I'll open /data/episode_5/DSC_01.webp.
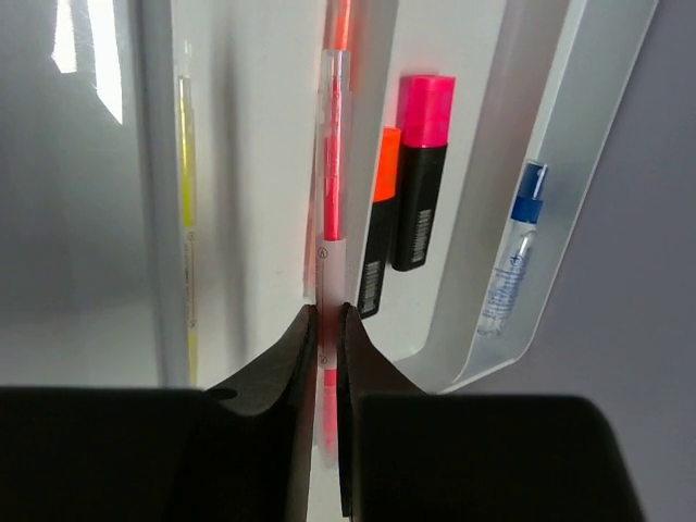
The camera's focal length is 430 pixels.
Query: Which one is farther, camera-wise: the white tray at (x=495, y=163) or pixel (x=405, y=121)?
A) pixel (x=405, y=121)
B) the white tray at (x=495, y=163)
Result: B)
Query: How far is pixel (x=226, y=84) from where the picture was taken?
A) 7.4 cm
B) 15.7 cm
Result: B)
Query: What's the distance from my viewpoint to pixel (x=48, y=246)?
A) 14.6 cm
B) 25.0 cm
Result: A)
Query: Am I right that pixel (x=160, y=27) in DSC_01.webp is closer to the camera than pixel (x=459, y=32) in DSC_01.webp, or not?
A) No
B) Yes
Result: B)
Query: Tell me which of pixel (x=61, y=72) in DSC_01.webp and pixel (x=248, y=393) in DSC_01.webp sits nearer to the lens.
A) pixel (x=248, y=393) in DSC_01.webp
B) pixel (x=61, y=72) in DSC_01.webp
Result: A)
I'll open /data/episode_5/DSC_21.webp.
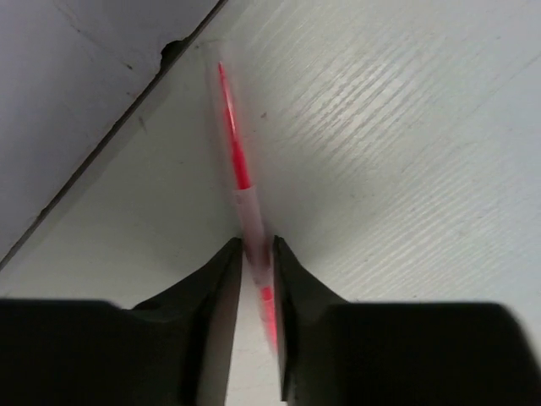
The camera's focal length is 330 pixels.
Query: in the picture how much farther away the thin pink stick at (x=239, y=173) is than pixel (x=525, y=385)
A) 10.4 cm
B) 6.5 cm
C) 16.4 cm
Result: A)
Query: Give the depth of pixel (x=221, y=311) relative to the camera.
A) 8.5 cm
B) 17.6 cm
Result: A)
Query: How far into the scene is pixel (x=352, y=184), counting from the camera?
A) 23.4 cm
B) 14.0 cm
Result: B)
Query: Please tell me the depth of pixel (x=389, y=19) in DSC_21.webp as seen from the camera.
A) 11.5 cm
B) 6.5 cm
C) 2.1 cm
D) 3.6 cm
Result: A)
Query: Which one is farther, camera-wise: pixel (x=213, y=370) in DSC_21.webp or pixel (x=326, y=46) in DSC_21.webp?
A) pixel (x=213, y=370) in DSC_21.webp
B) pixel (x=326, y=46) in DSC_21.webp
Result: B)
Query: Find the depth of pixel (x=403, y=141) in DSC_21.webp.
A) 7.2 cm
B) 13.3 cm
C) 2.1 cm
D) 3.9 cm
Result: B)
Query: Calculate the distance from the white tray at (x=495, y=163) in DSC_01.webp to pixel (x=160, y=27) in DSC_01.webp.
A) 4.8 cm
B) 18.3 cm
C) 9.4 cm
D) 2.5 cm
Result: B)
